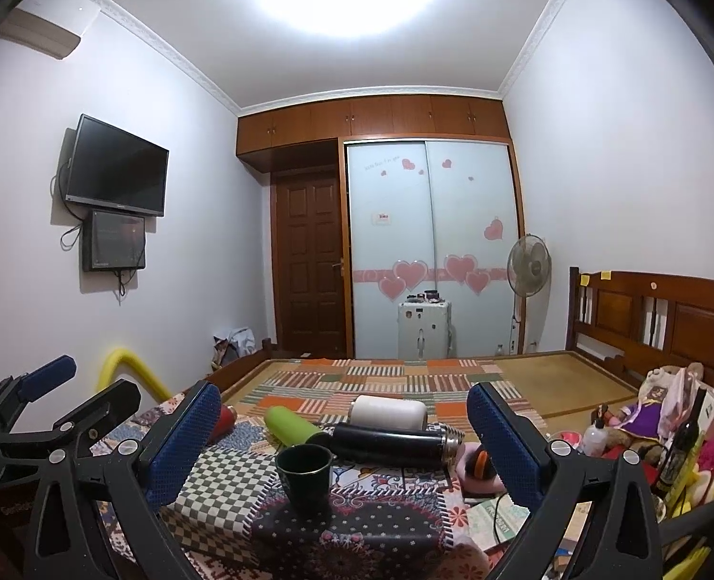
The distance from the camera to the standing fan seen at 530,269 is 1744 millimeters.
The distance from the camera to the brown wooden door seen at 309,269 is 3088 millimeters.
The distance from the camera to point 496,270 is 2277 millimeters.
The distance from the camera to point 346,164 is 2389 millimeters.
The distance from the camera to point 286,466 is 330 millimeters.
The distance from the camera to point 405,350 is 2064 millimeters.
